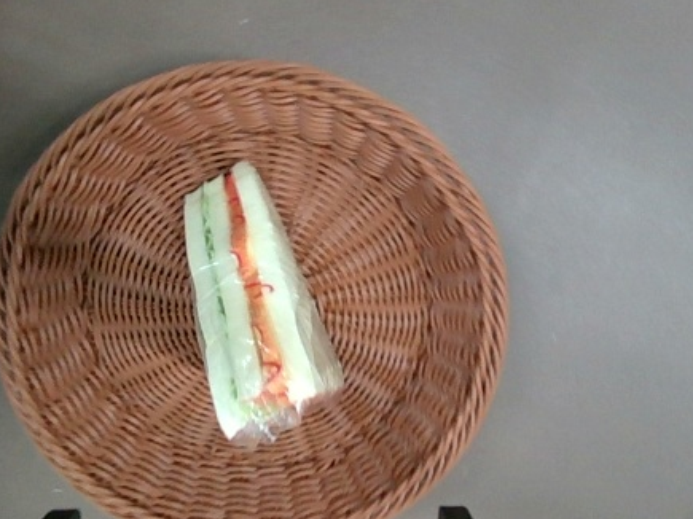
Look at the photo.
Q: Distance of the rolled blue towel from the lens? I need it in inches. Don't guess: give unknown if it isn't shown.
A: unknown
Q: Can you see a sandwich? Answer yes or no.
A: yes
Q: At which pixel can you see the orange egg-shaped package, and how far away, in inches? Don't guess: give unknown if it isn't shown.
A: unknown
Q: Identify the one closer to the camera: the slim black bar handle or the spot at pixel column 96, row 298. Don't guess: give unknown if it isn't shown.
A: unknown
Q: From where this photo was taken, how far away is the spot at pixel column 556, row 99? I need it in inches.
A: approximately 15.4 inches
